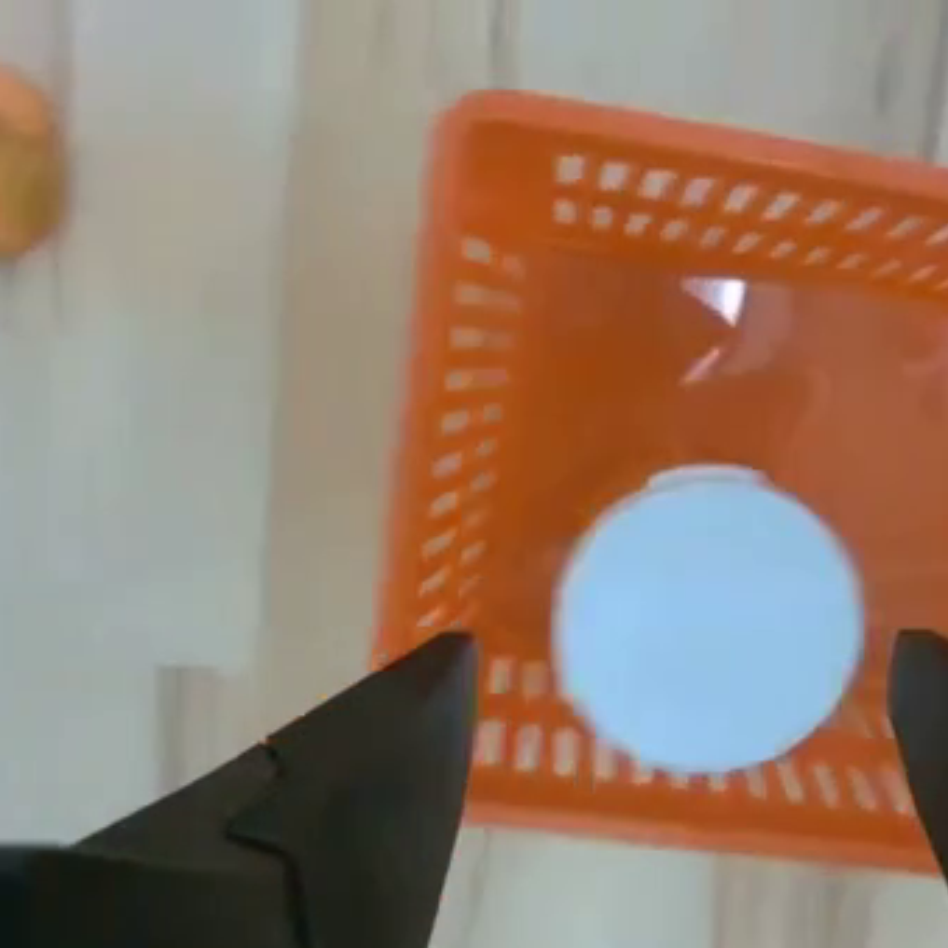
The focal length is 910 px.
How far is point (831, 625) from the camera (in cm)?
13.7
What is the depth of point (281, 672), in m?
0.199
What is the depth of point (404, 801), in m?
0.079
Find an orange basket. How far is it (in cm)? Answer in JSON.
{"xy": [876, 476], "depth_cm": 19.7}
